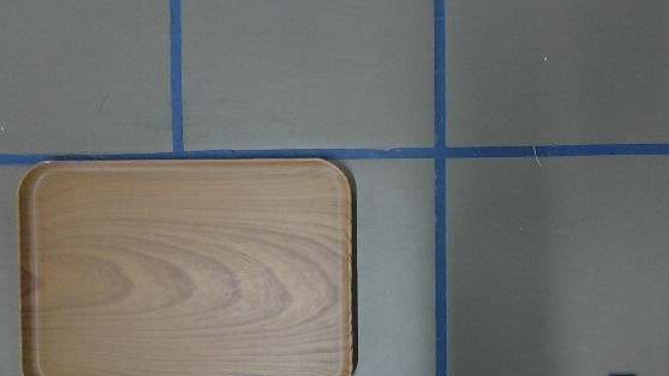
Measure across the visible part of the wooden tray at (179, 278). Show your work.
Real size ~ 31.1 cm
Edges: (21, 280), (351, 280)
Size in pixels = 351 - 21 = 330 px
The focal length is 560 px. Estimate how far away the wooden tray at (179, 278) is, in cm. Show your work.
Depth = focal length * real size / size in pixels = 560 * 31.1 / 330 = 52.8 cm
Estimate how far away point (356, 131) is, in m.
0.517
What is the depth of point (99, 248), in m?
0.524
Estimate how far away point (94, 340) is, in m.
0.526
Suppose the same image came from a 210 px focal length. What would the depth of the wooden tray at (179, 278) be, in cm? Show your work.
Depth = focal length * real size / size in pixels = 210 * 31.1 / 330 = 19.8 cm
